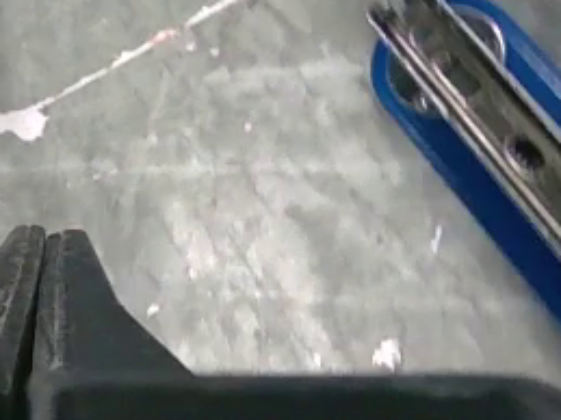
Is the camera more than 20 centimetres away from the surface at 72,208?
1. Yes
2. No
1.
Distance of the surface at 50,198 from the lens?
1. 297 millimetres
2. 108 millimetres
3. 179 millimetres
1.
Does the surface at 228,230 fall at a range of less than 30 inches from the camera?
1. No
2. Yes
2.
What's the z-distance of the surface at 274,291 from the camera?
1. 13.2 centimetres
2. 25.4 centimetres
2.
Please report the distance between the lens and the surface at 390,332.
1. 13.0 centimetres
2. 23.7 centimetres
2.
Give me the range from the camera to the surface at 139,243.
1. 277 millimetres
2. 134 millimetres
1.
